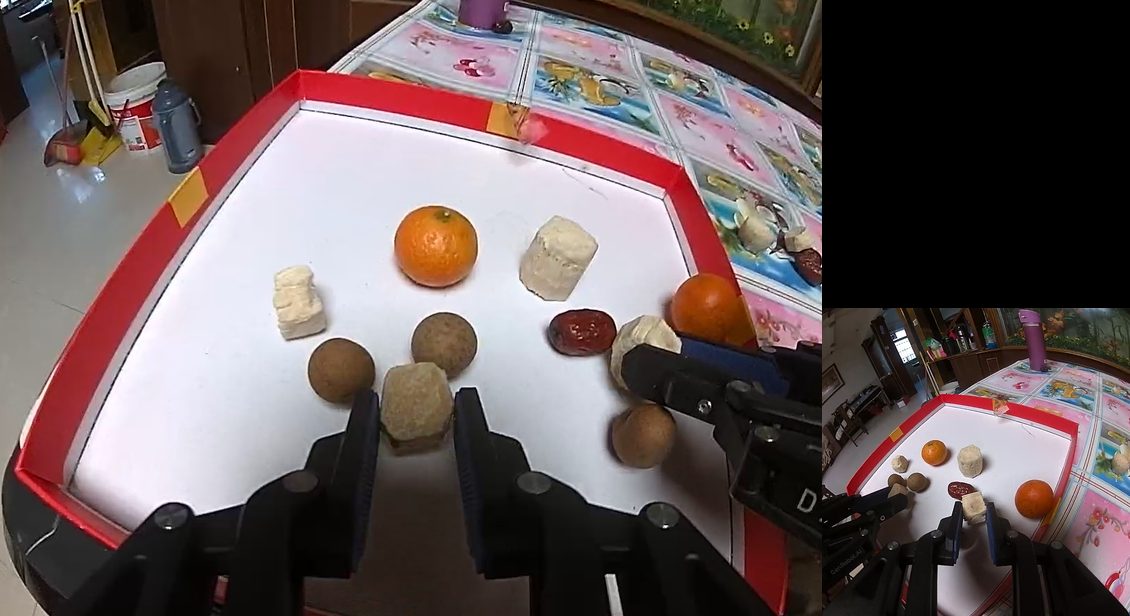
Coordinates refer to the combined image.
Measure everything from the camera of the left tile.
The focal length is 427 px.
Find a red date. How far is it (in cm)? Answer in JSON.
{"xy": [581, 332], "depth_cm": 14.9}
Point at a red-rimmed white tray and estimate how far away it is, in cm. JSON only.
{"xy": [190, 197], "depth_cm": 16.6}
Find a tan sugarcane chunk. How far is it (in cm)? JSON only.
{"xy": [416, 410], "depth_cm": 11.4}
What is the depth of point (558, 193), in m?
0.229
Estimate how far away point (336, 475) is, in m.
0.083
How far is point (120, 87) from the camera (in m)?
1.325
